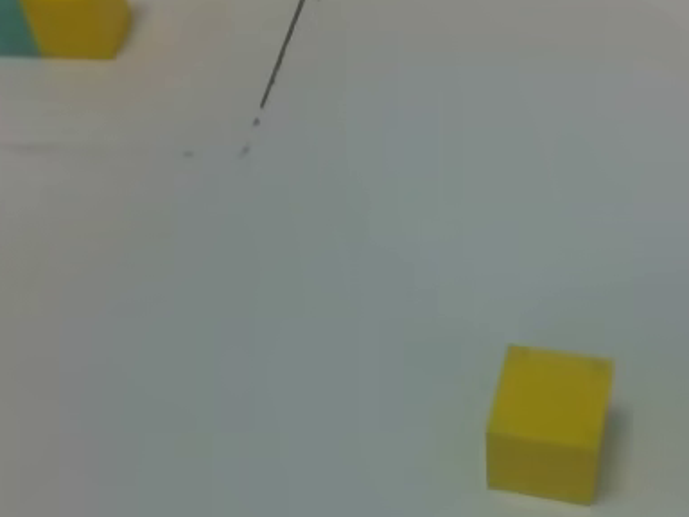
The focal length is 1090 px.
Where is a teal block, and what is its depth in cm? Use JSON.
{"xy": [2, 13], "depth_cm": 58.2}
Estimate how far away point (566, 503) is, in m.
0.408
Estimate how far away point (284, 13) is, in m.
0.617
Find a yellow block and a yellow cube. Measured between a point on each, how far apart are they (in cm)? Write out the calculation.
Yellow block: pixel (78, 13), depth ≈ 57.6 cm
Yellow cube: pixel (553, 395), depth ≈ 39.6 cm
Offset in the image plane ≈ 30.2 cm
Depth offset = 57.6 - 39.6 = 18.0 cm
Distance = sqrt(offset in the image plane^2 + depth offset^2) = sqrt(30.2^2 + 18.0^2) = 35.2 cm
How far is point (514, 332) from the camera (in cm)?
46.3
